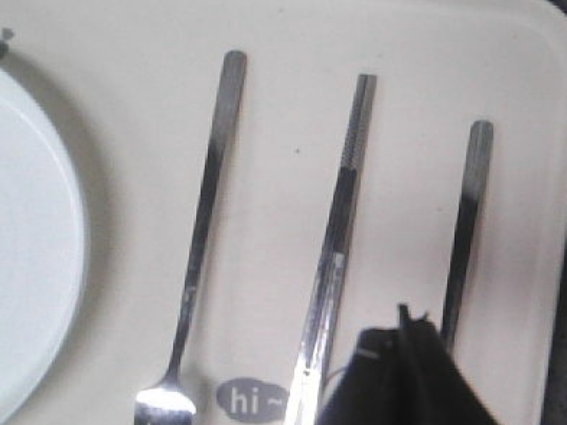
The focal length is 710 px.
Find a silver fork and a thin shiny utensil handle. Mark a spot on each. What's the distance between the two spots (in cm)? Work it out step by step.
Silver fork: at (163, 412), depth ≈ 28.3 cm
Thin shiny utensil handle: at (234, 65), depth ≈ 30.2 cm
Gap across the image ≈ 14.3 cm
Depth gap = 30.2 − 28.3 = 1.9 cm
Total distance = √(gap across the image² + depth gap²) = √(14.3² + 1.9²) = 14.4 cm
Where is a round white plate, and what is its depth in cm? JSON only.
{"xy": [6, 195], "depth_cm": 30.5}
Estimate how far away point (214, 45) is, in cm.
30.5
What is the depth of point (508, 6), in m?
0.287
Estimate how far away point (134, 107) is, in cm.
30.6
